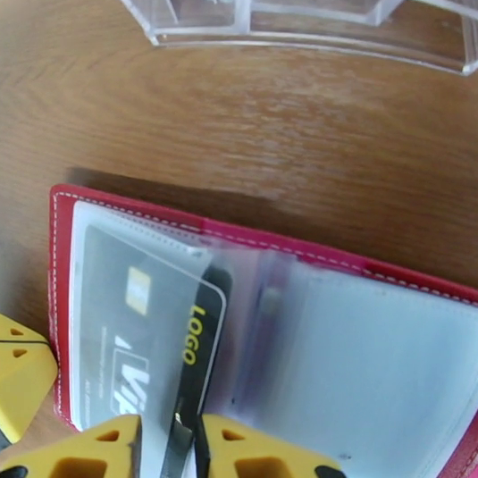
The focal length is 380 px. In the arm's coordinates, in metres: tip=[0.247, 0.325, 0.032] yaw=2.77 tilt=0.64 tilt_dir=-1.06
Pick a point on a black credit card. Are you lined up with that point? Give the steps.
Black credit card: at (136, 337)
Where the gripper would land if lowered straight down: (201, 409)
Offset right in the image ≈ -0.023 m
Offset up in the image ≈ 0.016 m
Image right, in the arm's axes = (cos(yaw), sin(yaw)) = (cos(2.77), sin(2.77)) = (-0.932, 0.363)
Image up, in the arm's axes = (-sin(yaw), cos(yaw)) = (-0.363, -0.932)
Move = offset right * image right + offset up * image up = -0.023 * (-0.932, 0.363) + 0.016 * (-0.363, -0.932) = (0.016, -0.023) m
Goal = tip + move = (0.247, 0.325) + (0.016, -0.023) = (0.263, 0.302) m
Distance to move = sqrt(0.016^2 + (-0.023)^2) = 0.028 m
Lined up (within 0.02 m)? 0.028 >= 0.02, so no
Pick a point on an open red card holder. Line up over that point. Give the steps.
Open red card holder: at (62, 310)
Where the gripper would land if lowered straight down: (201, 409)
Offset right in the image ≈ -0.061 m
Offset up in the image ≈ 0.016 m
Image right, in the arm's axes = (cos(yaw), sin(yaw)) = (cos(2.77), sin(2.77)) = (-0.932, 0.363)
Image up, in the arm's axes = (-sin(yaw), cos(yaw)) = (-0.363, -0.932)
Move = offset right * image right + offset up * image up = -0.061 * (-0.932, 0.363) + 0.016 * (-0.363, -0.932) = (0.051, -0.037) m
Goal = tip + move = (0.247, 0.325) + (0.051, -0.037) = (0.298, 0.288) m
Distance to move = sqrt(0.051^2 + (-0.037)^2) = 0.063 m
Lined up already (within 0.02 m)? 0.063 >= 0.02, so no
